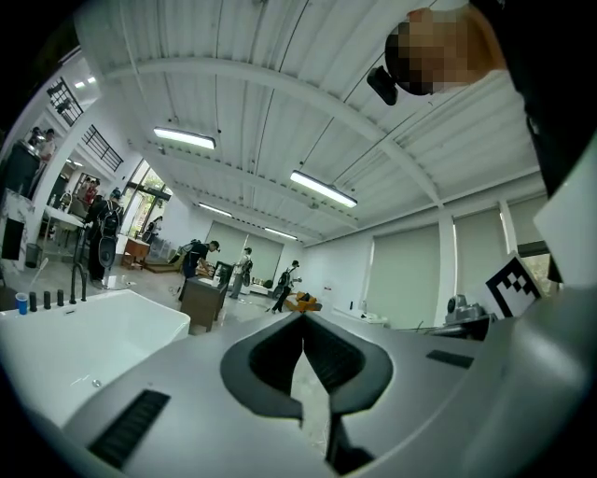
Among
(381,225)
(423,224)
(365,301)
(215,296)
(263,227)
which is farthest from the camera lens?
(263,227)

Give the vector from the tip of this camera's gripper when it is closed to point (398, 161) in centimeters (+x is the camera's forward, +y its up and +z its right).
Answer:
(126.1, 100.6, 117.0)

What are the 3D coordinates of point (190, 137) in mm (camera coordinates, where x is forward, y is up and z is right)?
(1459, 1496, -1592)

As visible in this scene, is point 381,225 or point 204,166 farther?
point 381,225

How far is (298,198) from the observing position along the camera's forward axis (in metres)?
2.92

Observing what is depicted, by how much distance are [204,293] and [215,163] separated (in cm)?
243.7

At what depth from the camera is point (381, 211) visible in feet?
9.08

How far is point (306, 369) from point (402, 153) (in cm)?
299.9

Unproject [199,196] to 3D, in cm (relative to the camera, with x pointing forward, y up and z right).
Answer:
(376.8, 139.6, -319.0)

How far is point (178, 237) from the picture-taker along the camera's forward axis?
13.934 ft

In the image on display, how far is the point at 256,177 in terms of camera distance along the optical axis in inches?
104.33

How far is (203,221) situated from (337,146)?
4917mm

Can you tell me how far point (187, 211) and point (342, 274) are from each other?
226.20 inches

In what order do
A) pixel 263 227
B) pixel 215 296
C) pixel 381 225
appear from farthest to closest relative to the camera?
pixel 263 227 > pixel 381 225 > pixel 215 296

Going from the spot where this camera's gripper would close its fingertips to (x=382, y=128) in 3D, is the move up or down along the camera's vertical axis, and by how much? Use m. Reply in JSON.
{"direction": "up", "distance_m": 1.335}

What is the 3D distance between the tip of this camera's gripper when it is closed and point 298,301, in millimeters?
4241

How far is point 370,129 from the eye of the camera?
116.9 centimetres

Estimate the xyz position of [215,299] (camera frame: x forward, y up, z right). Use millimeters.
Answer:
(1581, -752, -1105)

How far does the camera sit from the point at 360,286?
118.79 inches

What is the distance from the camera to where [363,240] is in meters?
3.43

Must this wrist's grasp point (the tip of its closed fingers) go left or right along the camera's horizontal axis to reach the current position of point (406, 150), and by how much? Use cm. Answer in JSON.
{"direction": "right", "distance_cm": 132.5}

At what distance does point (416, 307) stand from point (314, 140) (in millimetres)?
3048

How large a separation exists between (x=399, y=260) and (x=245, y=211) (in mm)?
4284

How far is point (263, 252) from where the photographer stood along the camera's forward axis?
479.7 cm

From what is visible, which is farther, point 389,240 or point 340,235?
point 340,235

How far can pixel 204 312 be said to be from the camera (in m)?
1.50

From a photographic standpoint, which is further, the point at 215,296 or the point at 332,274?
the point at 332,274
